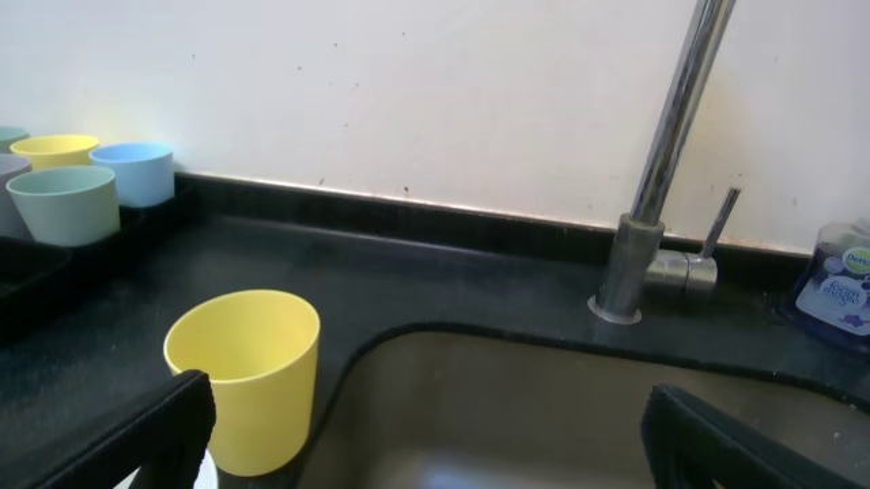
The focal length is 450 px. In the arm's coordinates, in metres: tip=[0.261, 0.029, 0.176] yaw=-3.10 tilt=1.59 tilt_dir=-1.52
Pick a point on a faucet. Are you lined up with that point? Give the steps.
Faucet: at (642, 265)
Where the gripper would land if lowered vertically: below the picture
Error right in the picture: about 0.180 m
Error up in the picture: about 0.262 m
Picture right, in the arm's axes = (cos(yaw), sin(yaw)) = (cos(-3.10), sin(-3.10)) = (-0.999, -0.042)
Picture up, in the arm's axes = (-sin(yaw), cos(yaw)) = (0.042, -0.999)
Move = error right * picture right + error up * picture up = 0.180 * (-0.999, -0.042) + 0.262 * (0.042, -0.999) = (-0.169, -0.269) m
New position = tip + move = (0.261, 0.029) + (-0.169, -0.269) = (0.092, -0.240) m
Distance to move = sqrt((-0.169)^2 + (-0.269)^2) = 0.318 m
Lined up (within 0.02 m)? 0.318 >= 0.02, so no
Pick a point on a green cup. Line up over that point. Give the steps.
Green cup: at (64, 197)
Where the gripper would land if lowered vertically: below the picture
Error right in the picture: about -0.305 m
Error up in the picture: about 0.262 m
Picture right, in the arm's axes = (cos(yaw), sin(yaw)) = (cos(-3.10), sin(-3.10)) = (-0.999, -0.042)
Picture up, in the arm's axes = (-sin(yaw), cos(yaw)) = (0.042, -0.999)
Move = error right * picture right + error up * picture up = -0.305 * (-0.999, -0.042) + 0.262 * (0.042, -0.999) = (0.316, -0.249) m
New position = tip + move = (0.261, 0.029) + (0.316, -0.249) = (0.577, -0.220) m
Distance to move = sqrt(0.316^2 + (-0.249)^2) = 0.402 m
Lined up before moving (within 0.02 m)? 0.402 >= 0.02, so no
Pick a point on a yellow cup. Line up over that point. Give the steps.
Yellow cup: at (242, 338)
Where the gripper would land if lowered vertically: below the picture
Error right in the picture: about -0.112 m
Error up in the picture: about 0.138 m
Picture right, in the arm's axes = (cos(yaw), sin(yaw)) = (cos(-3.10), sin(-3.10)) = (-0.999, -0.042)
Picture up, in the arm's axes = (-sin(yaw), cos(yaw)) = (0.042, -0.999)
Move = error right * picture right + error up * picture up = -0.112 * (-0.999, -0.042) + 0.138 * (0.042, -0.999) = (0.118, -0.133) m
New position = tip + move = (0.261, 0.029) + (0.118, -0.133) = (0.379, -0.104) m
Distance to move = sqrt(0.118^2 + (-0.133)^2) = 0.178 m
Lined up before moving (within 0.02 m)? 0.178 >= 0.02, so no
